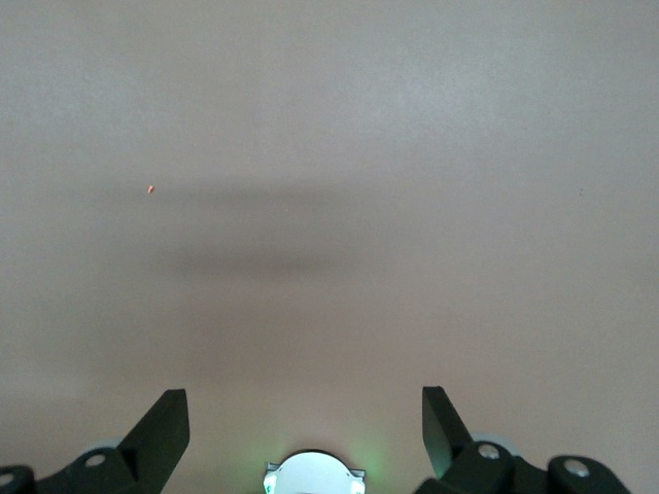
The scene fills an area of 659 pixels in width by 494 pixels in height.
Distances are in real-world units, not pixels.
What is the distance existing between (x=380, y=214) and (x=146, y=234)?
378mm

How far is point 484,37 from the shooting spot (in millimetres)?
533

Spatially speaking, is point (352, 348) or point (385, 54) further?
point (352, 348)

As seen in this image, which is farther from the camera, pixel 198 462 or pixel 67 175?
pixel 198 462

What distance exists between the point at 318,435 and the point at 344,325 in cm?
23.1

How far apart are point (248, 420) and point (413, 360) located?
32.4 centimetres

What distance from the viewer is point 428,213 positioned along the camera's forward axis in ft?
1.981

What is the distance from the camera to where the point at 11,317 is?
0.706 metres

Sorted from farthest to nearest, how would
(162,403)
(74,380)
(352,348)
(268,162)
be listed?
(74,380)
(352,348)
(268,162)
(162,403)

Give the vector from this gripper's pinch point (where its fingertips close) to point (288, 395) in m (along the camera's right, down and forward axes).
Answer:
(-0.067, 0.204, 0.547)

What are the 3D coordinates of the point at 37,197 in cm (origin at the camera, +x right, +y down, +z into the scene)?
(-47.8, -8.4, 64.0)

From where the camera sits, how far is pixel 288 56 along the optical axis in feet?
1.825

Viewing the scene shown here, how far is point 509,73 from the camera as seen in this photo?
1.781 ft

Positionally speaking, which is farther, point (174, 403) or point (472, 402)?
point (472, 402)

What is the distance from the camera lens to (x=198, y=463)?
0.769 meters

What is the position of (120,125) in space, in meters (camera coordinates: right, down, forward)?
(-0.320, -0.187, 0.599)

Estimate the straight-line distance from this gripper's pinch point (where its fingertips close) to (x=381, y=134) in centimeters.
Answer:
47.8

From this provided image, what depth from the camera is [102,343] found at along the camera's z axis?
0.708 m

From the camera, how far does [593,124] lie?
1.814 feet

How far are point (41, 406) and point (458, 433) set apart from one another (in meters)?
0.909

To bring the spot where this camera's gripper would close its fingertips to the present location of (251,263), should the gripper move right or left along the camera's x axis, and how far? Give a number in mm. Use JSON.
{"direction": "left", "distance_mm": 119}

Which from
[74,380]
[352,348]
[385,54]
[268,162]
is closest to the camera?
[385,54]

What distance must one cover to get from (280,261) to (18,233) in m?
0.446

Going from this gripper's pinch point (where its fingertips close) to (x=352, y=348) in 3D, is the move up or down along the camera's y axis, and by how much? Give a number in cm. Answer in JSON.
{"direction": "down", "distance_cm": 10.9}

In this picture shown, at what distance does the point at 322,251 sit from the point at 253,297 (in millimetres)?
142

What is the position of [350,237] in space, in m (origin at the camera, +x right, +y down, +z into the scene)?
(0.029, -0.018, 0.622)

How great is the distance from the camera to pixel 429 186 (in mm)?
593
